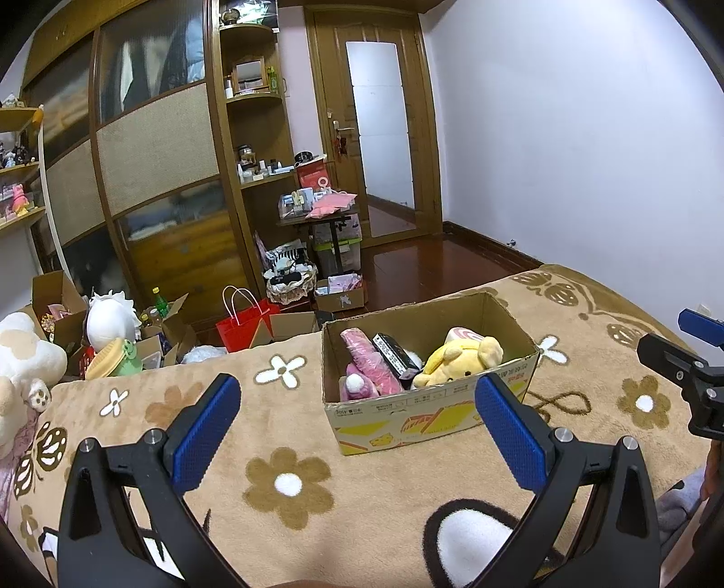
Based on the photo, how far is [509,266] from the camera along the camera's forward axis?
1644 mm

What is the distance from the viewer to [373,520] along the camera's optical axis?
22.4cm

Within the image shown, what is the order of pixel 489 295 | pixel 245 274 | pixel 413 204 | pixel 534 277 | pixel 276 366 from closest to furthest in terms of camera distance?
1. pixel 489 295
2. pixel 276 366
3. pixel 534 277
4. pixel 245 274
5. pixel 413 204

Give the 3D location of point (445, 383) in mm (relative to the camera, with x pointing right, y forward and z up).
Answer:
(83, 248, -84)

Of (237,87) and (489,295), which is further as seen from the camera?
(237,87)

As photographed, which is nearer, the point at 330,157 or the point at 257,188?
the point at 257,188

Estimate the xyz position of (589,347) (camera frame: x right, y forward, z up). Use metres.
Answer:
(0.395, 0.351, -0.089)

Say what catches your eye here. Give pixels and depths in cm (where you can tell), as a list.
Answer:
- yellow plush (462, 358): 26.5 cm
- door (380, 136): 183.8 cm
- red bag (245, 319): 95.6 cm
- large white plush (23, 362)
- cardboard box (421, 407): 26.4 cm
- pink plush (367, 367): 32.5 cm

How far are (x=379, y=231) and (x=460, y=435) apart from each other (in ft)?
6.56

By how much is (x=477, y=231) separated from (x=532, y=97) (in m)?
1.11

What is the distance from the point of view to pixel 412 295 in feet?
4.94

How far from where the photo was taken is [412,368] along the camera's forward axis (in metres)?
0.32

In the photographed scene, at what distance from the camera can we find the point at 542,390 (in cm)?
31.9

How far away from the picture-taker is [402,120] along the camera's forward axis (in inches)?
71.36

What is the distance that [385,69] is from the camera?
1580 millimetres

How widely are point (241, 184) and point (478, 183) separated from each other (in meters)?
1.54

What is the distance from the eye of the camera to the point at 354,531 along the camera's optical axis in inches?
8.42

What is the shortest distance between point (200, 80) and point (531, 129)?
1714mm
